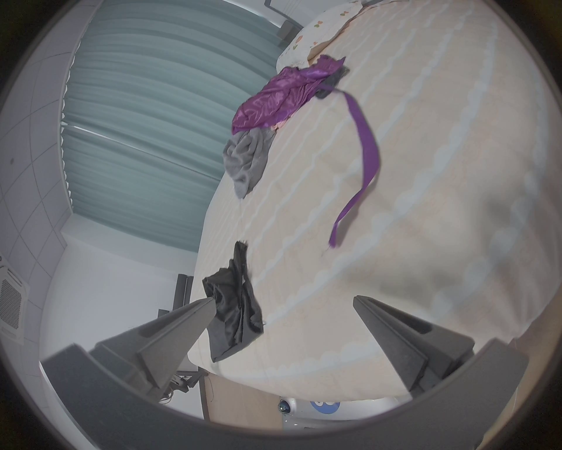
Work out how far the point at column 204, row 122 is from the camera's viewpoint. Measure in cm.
121.9 cm
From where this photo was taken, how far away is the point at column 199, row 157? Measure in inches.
57.6 in
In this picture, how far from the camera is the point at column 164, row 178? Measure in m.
1.509 m
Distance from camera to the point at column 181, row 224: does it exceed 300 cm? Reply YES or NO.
NO
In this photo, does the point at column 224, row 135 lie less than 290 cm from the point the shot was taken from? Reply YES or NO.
YES
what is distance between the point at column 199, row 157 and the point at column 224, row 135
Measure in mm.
371 mm
